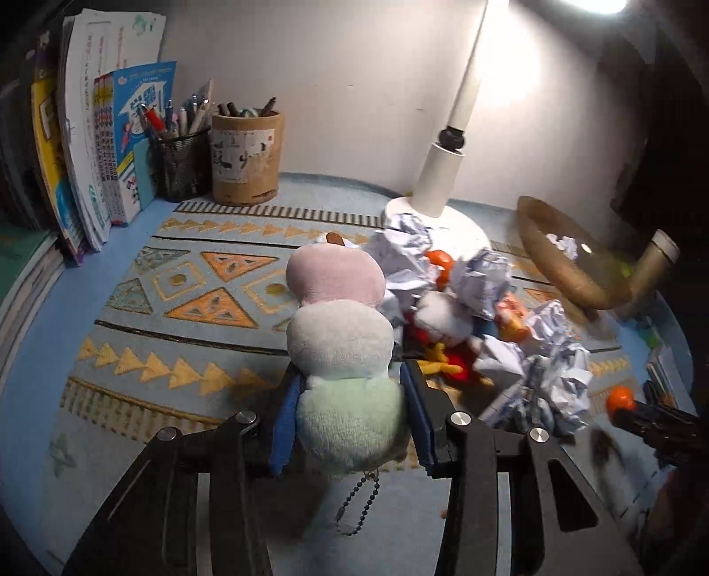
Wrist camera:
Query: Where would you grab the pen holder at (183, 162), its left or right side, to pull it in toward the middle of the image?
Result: right
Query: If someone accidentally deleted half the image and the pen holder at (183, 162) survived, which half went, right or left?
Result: right
